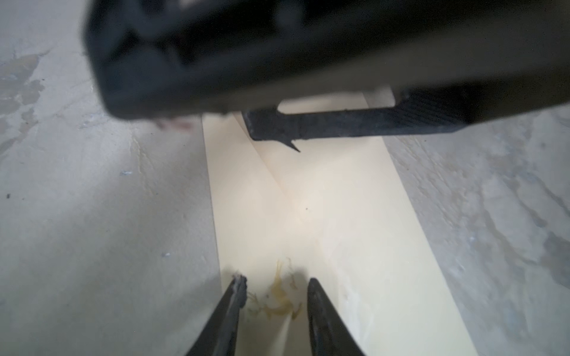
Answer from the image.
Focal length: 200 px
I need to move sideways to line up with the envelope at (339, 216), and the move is 0.03m to the right.
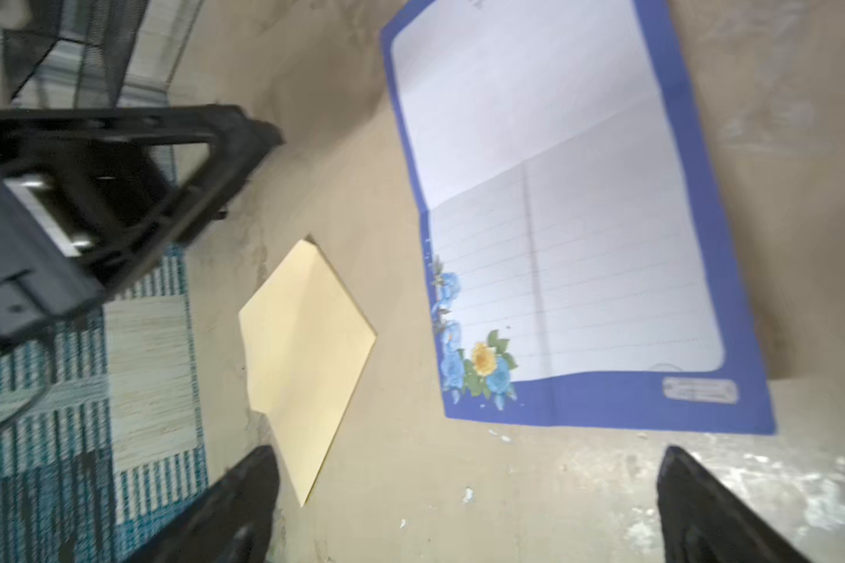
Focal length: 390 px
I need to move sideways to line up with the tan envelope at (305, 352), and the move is 0.16m to the left.
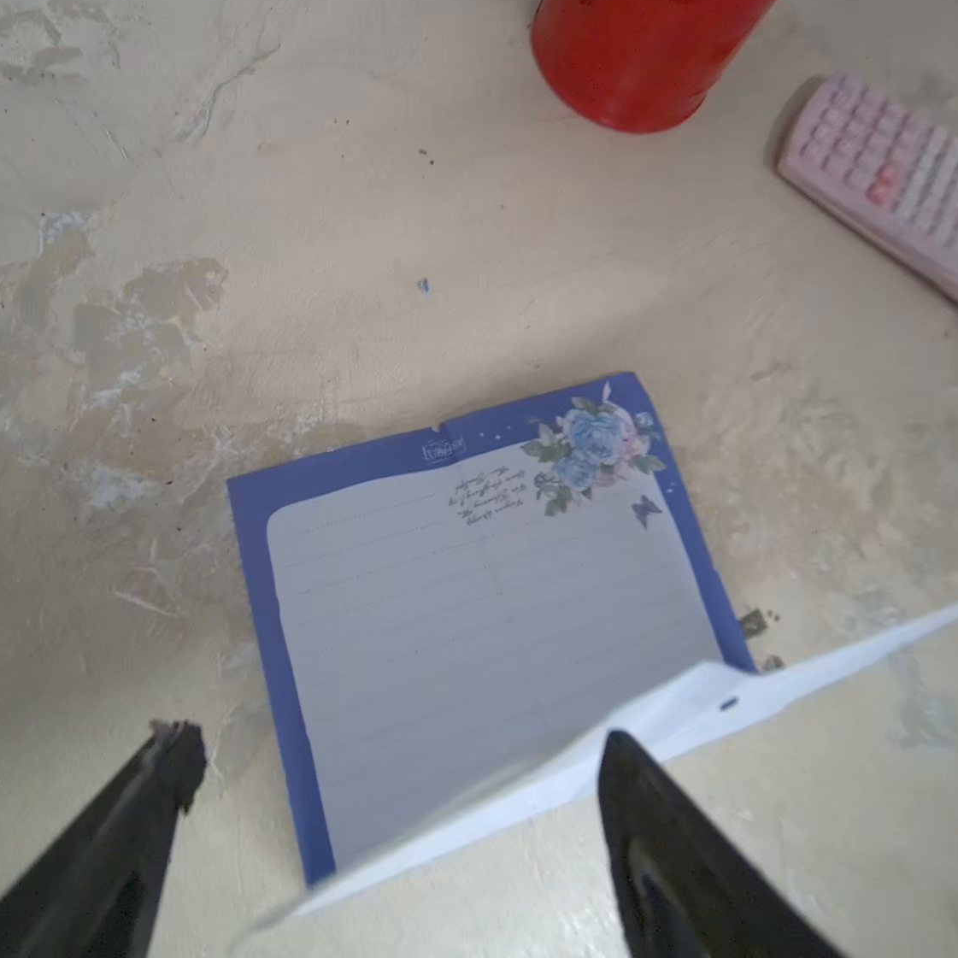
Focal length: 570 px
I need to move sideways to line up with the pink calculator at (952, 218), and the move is 0.25m to the right.
